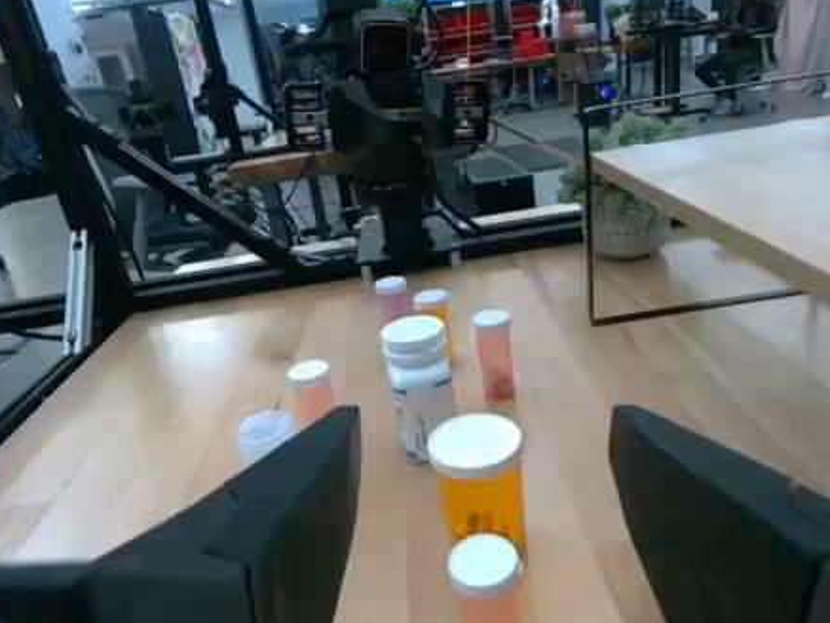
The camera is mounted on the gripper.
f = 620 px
Q1. The pink bottle located at (x=494, y=321) — left of the gripper or not?
A1. No

Q2. The gripper needs to line up with the white bottle located at (x=413, y=335); what side-to-side move does that take? Answer in a sentence.
A2. My estimate is 2.3 cm to the left.

Q3. Guess how far the white bottle located at (x=413, y=335) is from the lens. Tell me briefly.
A3. Approximately 36.9 cm.

Q4. Project the fingertip-to-pink bottle located at (x=494, y=321) vector onto the approach axis: how long is it? Tell me briefly.
A4. Still 30.6 cm.

Q5. How far in front of the tool tip does the white cap located at (x=471, y=439) sit along the gripper's axis, ignoring sideways offset? Tell me briefly.
A5. Something like 16.2 cm.

Q6. Does the ray from the fingers go within 4 cm of the white cap located at (x=471, y=439)?
A6. No

